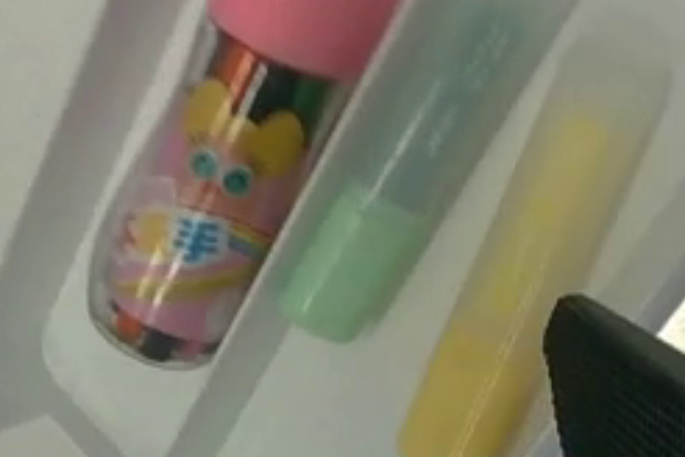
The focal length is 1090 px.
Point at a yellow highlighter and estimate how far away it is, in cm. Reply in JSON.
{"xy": [533, 274], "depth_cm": 25.5}
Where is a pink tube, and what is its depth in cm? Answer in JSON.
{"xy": [249, 176], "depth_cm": 27.2}
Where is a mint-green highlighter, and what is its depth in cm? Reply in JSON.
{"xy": [402, 193], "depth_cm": 26.9}
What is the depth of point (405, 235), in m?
0.271
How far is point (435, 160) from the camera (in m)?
0.264
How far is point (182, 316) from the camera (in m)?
0.288
